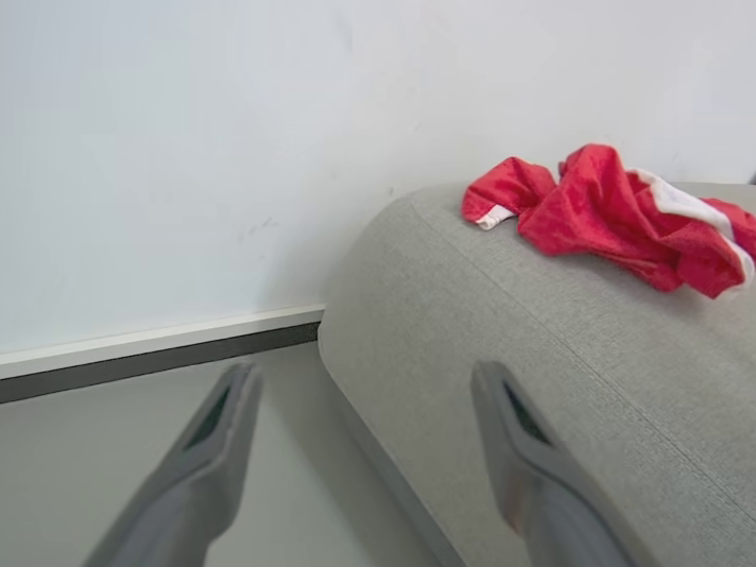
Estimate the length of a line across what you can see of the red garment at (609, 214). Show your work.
Actual size ~ 23.3 cm
Opposite edges: (496, 166), (753, 275)
Apparent size = sqrt((753 - 496)**2 + (275 - 166)**2) = 279 px
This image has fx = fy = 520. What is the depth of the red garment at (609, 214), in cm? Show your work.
Distance from the camera = focal length * actual size / apparent size = 520 * 23.3 / 279 = 43.4 cm
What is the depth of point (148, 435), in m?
0.614
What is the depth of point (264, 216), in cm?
62.4
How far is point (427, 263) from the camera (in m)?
0.485
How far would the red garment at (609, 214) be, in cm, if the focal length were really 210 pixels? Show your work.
Distance from the camera = focal length * actual size / apparent size = 210 * 23.3 / 279 = 17.5 cm
